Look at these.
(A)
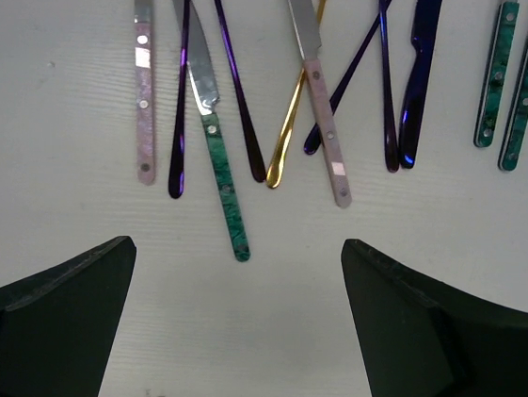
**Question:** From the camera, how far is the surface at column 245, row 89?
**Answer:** 28.2 cm

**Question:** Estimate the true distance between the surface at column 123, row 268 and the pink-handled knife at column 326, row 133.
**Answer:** 19.7 cm

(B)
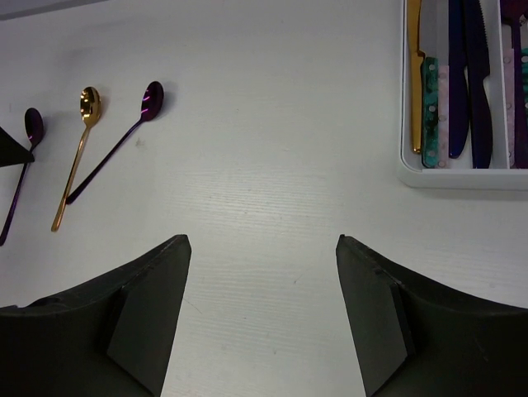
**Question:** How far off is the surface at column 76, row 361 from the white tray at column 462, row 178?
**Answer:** 29.3 cm

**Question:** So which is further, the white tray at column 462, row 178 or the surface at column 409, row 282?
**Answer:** The white tray at column 462, row 178

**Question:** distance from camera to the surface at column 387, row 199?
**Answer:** 31.2 cm

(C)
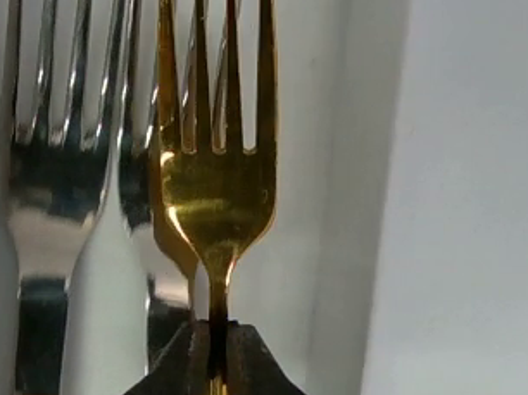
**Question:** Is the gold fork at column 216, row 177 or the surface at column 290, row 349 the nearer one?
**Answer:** The gold fork at column 216, row 177

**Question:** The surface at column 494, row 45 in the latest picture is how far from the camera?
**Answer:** 17.3 cm

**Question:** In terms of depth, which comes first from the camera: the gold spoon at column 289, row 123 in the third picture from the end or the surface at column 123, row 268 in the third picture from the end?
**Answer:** The surface at column 123, row 268 in the third picture from the end

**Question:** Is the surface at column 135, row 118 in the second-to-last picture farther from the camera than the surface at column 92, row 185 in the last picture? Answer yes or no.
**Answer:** Yes

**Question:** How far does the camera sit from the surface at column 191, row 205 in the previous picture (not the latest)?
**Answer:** 37.8 cm

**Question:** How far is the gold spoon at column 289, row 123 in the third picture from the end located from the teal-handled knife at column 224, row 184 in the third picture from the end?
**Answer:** 6.9 cm

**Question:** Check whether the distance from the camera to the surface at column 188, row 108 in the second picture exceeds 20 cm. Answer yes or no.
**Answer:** Yes

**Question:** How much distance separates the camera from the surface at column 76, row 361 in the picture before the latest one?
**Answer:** 6.3 cm

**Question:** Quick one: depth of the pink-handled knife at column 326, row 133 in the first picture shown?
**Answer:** 28.6 cm

